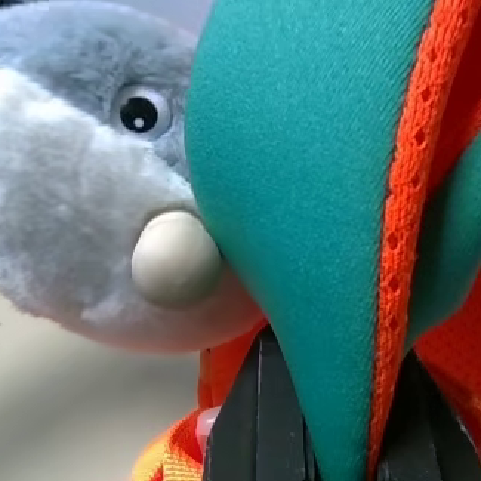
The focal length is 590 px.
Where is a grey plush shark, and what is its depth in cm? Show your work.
Location: (54, 102)
Edge pixels: (40, 4), (119, 345)
Span in the image = sqrt((119 - 40)**2 + (345 - 4)**2) = 350 px
True span ~ 5.9 cm
Distance = focal length * true span / span in the image = 590 * 5.9 / 350 = 9.9 cm
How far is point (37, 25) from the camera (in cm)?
9.0
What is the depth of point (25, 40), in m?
0.090
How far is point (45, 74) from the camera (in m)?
0.090
